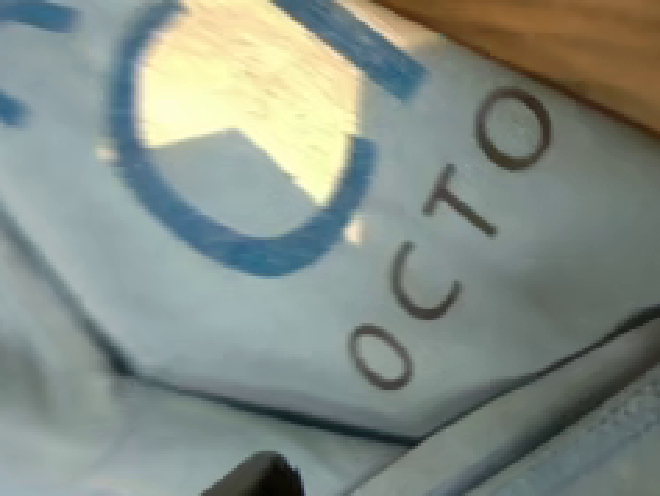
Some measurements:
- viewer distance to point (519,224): 6.1 in.
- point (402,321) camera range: 6.7 in.
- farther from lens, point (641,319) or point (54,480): Point (54,480).
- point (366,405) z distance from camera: 7.1 in.
